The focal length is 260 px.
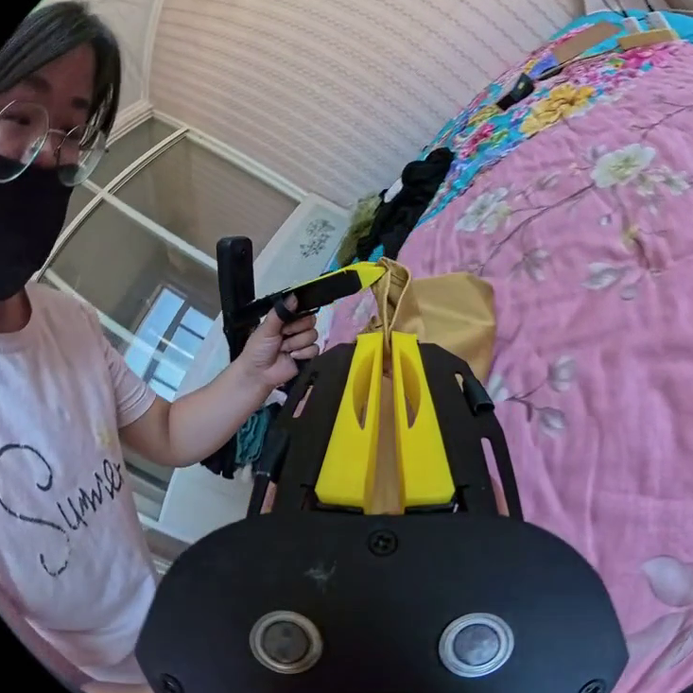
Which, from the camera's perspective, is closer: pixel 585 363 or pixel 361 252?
pixel 585 363

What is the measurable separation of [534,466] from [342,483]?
19.6cm

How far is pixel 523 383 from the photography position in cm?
21.6

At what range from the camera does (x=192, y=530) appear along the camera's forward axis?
1.299 meters

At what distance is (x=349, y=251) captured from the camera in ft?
4.572

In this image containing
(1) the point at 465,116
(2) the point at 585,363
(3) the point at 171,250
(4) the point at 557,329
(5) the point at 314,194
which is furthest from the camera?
(5) the point at 314,194

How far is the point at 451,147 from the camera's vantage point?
84.4 cm

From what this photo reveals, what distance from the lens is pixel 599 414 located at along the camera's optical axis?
13.5cm

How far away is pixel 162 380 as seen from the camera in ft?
5.188

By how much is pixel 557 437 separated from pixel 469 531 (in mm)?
189

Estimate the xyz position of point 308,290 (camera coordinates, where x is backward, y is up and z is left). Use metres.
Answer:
(-0.263, 0.056, 0.039)

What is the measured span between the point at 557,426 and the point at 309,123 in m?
2.174

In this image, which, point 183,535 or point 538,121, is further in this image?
point 183,535

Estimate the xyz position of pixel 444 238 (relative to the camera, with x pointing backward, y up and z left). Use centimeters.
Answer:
(-50.5, 22.9, -20.4)

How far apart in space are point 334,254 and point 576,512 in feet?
6.619

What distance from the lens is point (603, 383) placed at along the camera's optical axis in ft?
0.464

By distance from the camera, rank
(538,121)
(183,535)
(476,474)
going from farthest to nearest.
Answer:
(183,535) > (538,121) > (476,474)

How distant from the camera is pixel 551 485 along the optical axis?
147 mm

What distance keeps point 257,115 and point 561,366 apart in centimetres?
240.0

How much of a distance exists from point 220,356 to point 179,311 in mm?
596

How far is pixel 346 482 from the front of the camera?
6.3 centimetres

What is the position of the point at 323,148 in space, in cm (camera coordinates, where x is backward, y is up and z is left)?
(-165.8, 146.4, 21.4)

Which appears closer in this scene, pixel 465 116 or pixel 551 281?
pixel 551 281
